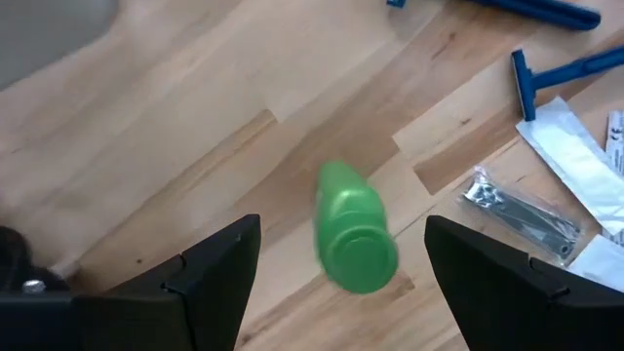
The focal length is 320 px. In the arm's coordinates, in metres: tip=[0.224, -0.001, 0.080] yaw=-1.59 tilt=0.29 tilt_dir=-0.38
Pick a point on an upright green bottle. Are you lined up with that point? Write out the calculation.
Upright green bottle: pixel (354, 234)
Spot straight below the gripper: (343, 233)
Offset right in the picture ~ 0.000 m
Offset up in the picture ~ 0.005 m
Picture right, in the arm's axes = (cos(yaw), sin(yaw)) = (cos(-1.59), sin(-1.59)) = (-0.019, -1.000)
Picture up, in the arm's axes = (-sin(yaw), cos(yaw)) = (1.000, -0.019)
Move = offset right * picture right + offset up * picture up = 0.000 * (-0.019, -1.000) + 0.005 * (1.000, -0.019) = (0.005, 0.000) m
Target = tip + move = (0.224, -0.001) + (0.005, 0.000) = (0.229, -0.001) m
Distance to move = sqrt(0.005**2 + 0.000**2) = 0.005 m
Lined up (within 0.02 m)? 0.005 < 0.02, so yes
